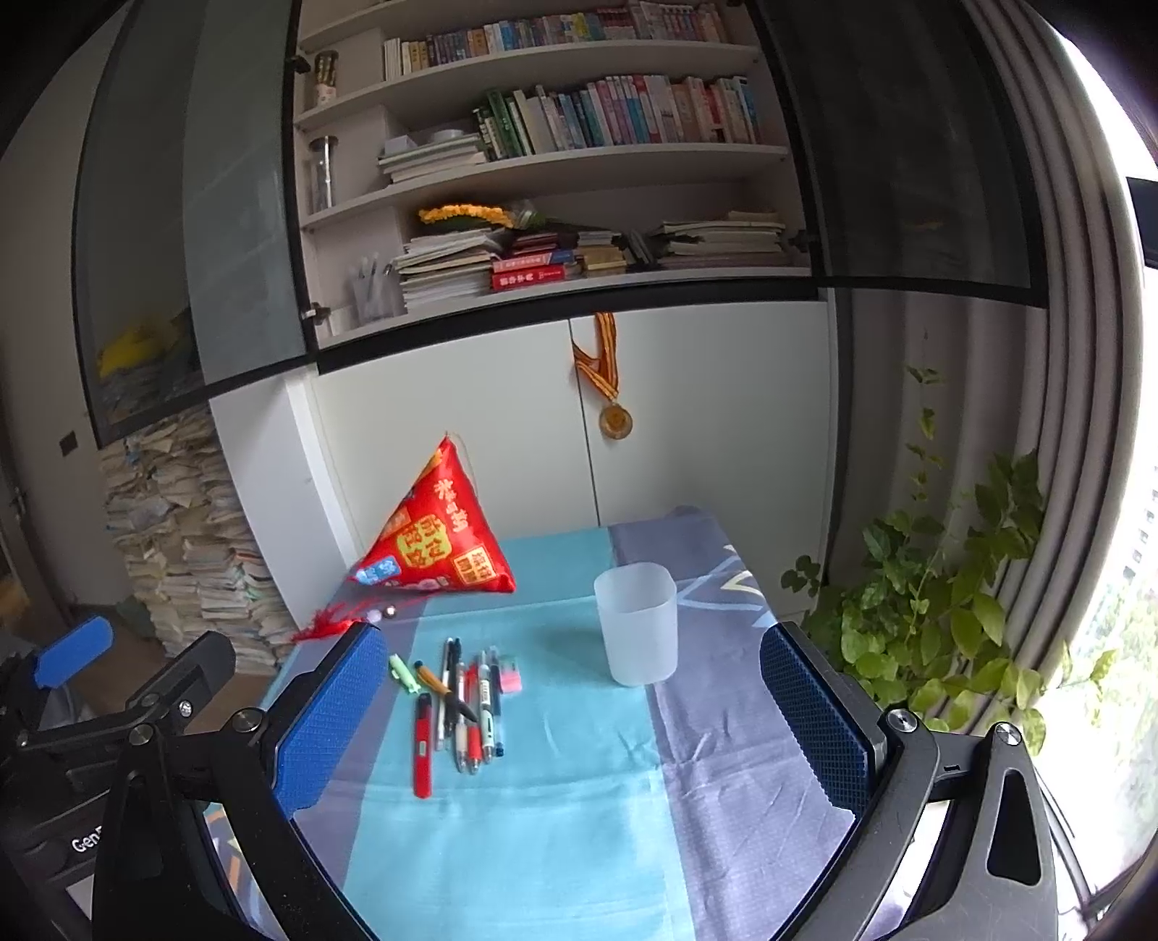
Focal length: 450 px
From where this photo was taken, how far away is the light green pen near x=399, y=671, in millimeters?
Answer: 424 mm
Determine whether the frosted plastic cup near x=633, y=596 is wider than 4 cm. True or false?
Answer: True
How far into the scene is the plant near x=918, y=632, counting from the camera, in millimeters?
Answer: 481 mm
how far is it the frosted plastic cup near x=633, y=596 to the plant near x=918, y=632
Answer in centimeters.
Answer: 45.8 cm
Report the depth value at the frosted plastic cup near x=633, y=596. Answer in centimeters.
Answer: 41.4 cm
